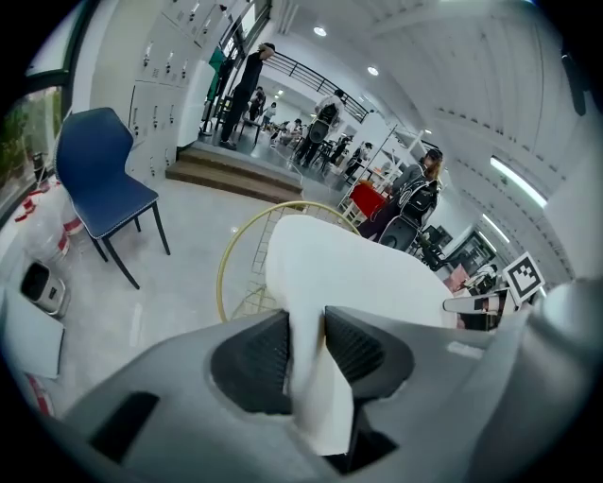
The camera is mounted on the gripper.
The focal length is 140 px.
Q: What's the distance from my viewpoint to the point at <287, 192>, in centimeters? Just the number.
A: 197.1
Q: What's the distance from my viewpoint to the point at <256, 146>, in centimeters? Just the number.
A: 237.6
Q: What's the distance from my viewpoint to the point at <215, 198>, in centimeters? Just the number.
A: 131.7
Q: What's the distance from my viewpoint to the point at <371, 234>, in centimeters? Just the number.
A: 141.9
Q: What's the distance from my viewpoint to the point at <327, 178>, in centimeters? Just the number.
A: 308.6
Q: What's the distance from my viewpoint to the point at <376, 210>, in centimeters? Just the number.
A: 134.9
